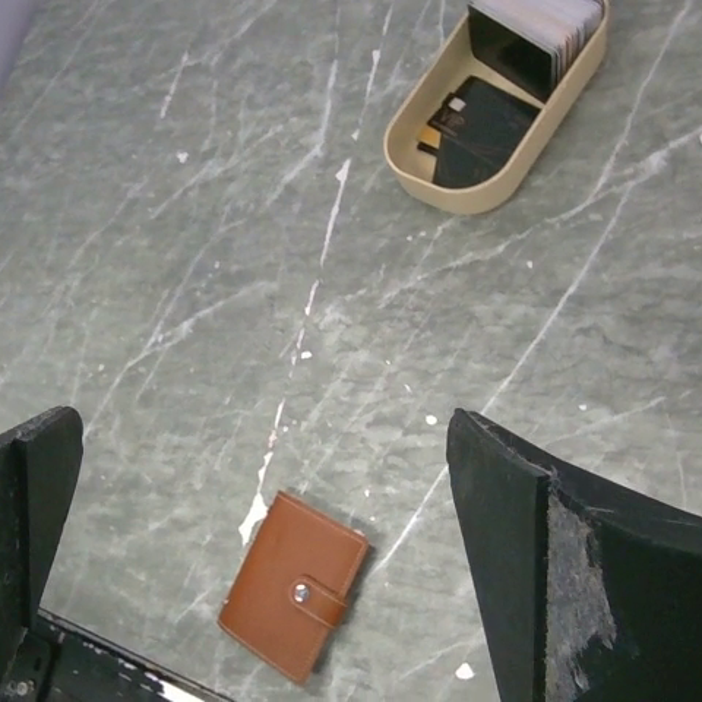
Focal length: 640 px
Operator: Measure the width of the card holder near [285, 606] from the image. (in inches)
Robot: About 3.1 inches.
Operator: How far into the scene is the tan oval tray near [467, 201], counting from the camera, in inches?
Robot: About 18.2 inches.
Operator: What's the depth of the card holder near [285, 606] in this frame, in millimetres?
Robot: About 432 millimetres.
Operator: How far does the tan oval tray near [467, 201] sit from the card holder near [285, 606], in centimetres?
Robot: About 31.4 centimetres.
